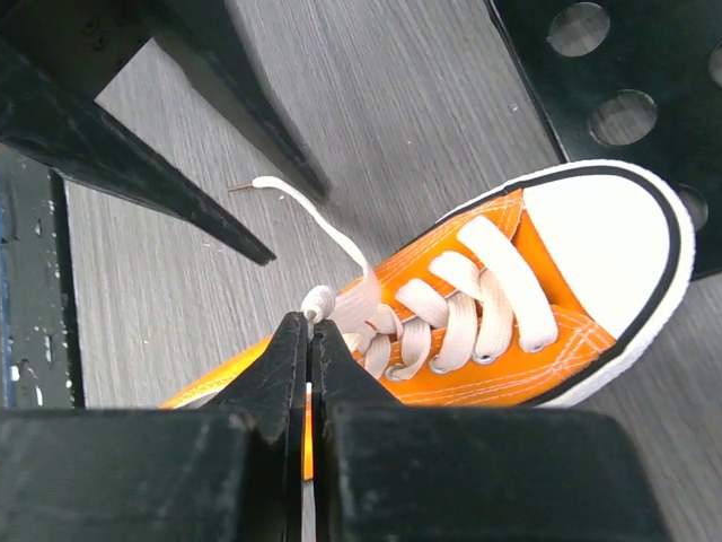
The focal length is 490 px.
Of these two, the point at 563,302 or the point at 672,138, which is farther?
the point at 672,138

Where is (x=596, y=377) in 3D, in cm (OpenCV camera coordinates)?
(8.4, 3.9, 18.2)

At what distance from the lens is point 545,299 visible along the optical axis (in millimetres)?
169

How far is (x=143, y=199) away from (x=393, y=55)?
19.7 centimetres

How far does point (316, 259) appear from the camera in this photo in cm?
26.4

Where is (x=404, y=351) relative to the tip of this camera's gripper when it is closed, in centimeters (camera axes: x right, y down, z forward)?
(3.1, 1.2, 3.2)

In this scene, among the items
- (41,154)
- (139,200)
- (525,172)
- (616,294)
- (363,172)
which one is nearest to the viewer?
(41,154)

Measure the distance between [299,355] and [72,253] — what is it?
1.002ft

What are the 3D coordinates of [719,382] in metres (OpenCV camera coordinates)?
(0.134, 0.042, 0.193)

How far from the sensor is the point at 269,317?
26.8 centimetres

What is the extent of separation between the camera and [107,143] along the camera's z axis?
109 millimetres

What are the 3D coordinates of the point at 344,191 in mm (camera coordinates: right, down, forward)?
(-9, -43, 267)

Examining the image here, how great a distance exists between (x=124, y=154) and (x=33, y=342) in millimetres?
297

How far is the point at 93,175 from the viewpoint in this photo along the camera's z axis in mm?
110

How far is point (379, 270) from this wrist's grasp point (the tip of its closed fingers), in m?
0.068

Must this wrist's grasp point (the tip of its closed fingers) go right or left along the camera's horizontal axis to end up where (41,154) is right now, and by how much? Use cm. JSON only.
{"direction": "left", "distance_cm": 5.5}

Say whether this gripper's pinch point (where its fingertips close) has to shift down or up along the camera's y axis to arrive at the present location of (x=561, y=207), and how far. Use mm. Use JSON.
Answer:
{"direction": "up", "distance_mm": 40}

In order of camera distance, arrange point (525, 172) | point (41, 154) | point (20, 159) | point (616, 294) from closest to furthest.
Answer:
point (41, 154) < point (616, 294) < point (525, 172) < point (20, 159)

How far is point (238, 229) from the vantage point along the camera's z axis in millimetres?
140

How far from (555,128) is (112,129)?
0.180 metres

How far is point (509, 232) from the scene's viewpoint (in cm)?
18.3

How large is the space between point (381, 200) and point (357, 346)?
0.347ft

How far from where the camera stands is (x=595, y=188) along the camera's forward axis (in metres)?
0.181

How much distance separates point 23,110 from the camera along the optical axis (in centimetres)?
9.4

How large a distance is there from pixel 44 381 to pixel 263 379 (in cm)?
31.1

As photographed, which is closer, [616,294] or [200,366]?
[616,294]

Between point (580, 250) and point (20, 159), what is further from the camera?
point (20, 159)
